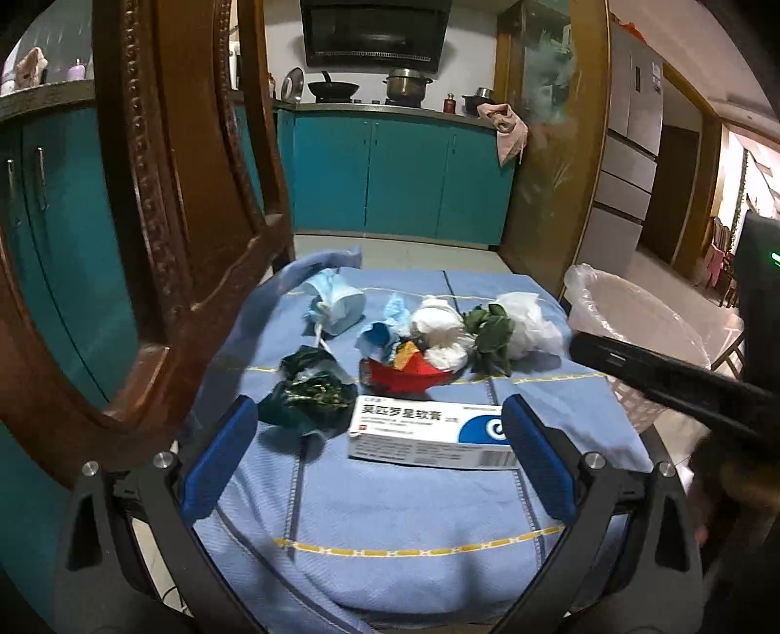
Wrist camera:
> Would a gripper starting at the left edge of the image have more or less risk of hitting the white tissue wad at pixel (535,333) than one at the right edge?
Less.
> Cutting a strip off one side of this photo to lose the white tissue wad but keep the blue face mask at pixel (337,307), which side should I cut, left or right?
Right.
